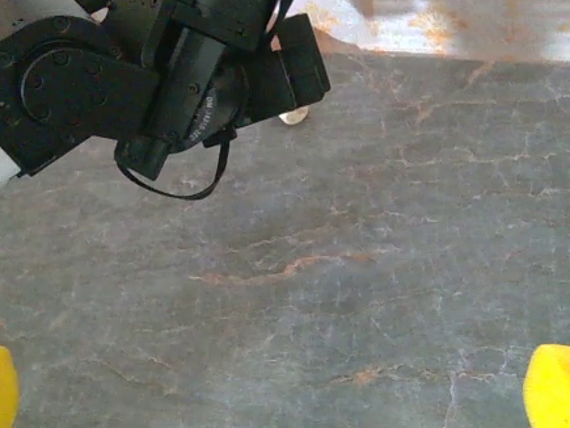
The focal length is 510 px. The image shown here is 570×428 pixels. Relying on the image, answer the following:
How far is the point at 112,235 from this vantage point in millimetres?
545

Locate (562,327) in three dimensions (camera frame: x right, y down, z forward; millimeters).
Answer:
(190, 77, 361)

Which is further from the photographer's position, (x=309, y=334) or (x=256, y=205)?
(x=256, y=205)

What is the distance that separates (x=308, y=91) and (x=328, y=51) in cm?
27.0

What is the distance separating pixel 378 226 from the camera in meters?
0.451

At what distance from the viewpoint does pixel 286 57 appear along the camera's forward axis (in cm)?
35.4

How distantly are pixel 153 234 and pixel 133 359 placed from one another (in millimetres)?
130

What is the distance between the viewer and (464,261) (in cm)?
40.9

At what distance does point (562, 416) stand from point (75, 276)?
51.4 cm

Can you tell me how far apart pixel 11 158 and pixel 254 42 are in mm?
127

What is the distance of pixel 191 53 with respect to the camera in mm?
243

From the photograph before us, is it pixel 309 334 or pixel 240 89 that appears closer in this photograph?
pixel 240 89

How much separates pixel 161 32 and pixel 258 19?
0.050 metres

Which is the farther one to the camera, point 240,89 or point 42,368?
point 42,368

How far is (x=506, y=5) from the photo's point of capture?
0.471m

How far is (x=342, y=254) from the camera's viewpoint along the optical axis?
0.446 m

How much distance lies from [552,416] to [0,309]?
568mm

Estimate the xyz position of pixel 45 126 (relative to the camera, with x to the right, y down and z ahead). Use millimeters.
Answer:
(-102, -37, 211)

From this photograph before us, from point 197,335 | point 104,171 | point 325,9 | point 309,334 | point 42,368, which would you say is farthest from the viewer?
point 104,171

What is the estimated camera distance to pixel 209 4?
233 millimetres

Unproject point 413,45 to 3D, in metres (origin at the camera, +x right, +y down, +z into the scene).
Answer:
(0.141, -0.185, 0.555)

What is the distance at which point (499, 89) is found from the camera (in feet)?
1.623

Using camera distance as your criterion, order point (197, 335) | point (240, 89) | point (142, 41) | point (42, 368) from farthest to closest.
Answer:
point (42, 368)
point (197, 335)
point (240, 89)
point (142, 41)
